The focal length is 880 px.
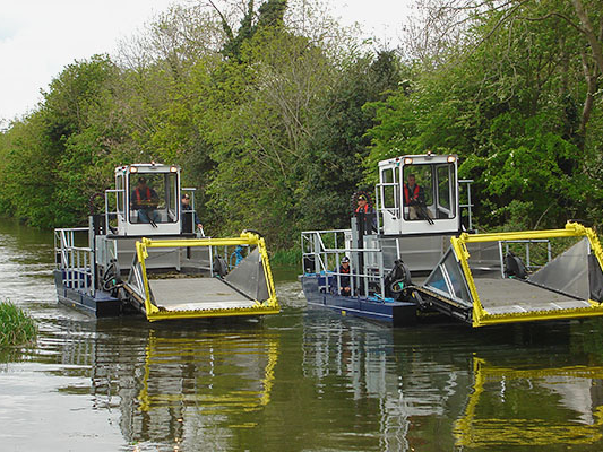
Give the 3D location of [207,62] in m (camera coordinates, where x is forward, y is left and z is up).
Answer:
(48.66, 5.17, 9.00)

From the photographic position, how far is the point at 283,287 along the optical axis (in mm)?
25817

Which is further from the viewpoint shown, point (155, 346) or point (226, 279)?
point (226, 279)

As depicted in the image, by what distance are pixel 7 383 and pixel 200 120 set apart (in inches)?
1406

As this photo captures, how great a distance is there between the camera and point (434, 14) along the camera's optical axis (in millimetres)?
20697

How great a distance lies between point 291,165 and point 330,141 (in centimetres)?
397

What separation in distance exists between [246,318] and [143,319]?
2219 mm

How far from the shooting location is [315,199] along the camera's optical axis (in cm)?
3500

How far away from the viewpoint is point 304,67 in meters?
37.6

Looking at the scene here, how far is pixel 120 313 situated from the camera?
18246mm

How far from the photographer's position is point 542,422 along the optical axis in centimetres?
929

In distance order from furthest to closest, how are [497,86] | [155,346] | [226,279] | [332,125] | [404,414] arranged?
[332,125] > [497,86] > [226,279] > [155,346] > [404,414]

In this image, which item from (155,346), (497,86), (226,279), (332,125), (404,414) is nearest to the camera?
(404,414)

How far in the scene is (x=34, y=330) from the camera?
1548 centimetres

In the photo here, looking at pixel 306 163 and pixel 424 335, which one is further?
pixel 306 163

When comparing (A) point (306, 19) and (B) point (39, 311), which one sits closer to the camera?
(B) point (39, 311)

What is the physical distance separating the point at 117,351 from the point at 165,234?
5.97 meters

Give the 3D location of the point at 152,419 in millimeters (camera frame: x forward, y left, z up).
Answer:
(9590, 1620, -2105)

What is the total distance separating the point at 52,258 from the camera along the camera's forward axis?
40.3m

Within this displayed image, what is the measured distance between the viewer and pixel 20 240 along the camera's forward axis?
57944 millimetres

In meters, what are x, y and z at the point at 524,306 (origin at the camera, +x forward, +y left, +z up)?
(13.81, -3.49, -1.27)

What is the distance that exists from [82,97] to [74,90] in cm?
119

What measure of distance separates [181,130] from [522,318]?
125 feet
